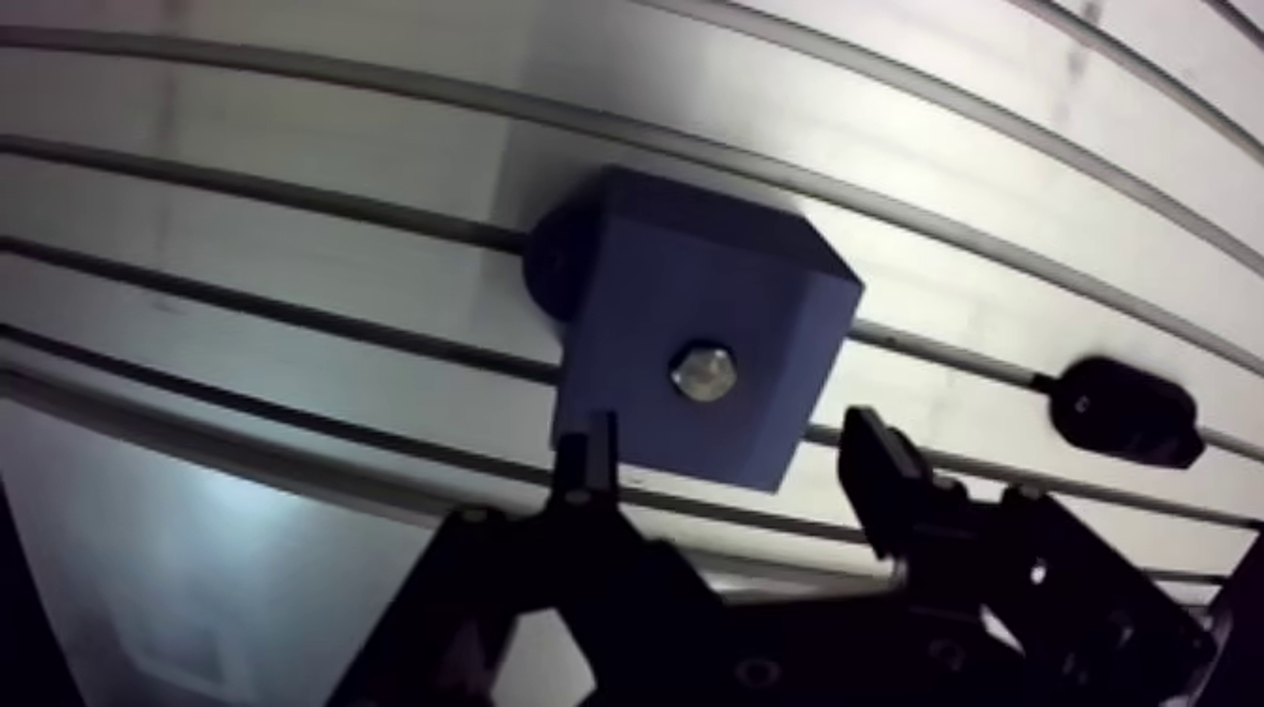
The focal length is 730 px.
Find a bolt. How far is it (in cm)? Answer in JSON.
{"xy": [702, 371], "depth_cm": 20.3}
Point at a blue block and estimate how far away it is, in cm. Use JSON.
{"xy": [649, 282], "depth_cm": 19.4}
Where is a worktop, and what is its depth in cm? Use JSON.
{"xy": [264, 235], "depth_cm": 25.9}
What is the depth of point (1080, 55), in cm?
22.0
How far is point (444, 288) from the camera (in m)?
0.27
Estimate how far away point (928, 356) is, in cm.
28.5
